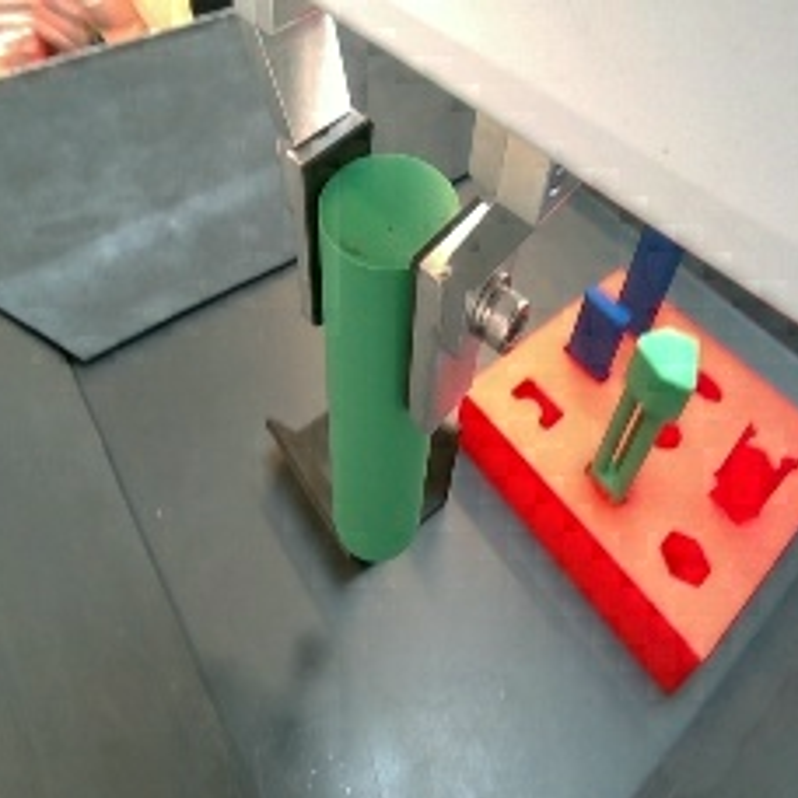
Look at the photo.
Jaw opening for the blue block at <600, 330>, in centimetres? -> About 3.7 centimetres across.
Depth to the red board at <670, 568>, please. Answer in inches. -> That's 16.8 inches.
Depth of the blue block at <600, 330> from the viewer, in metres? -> It's 0.460 metres away.
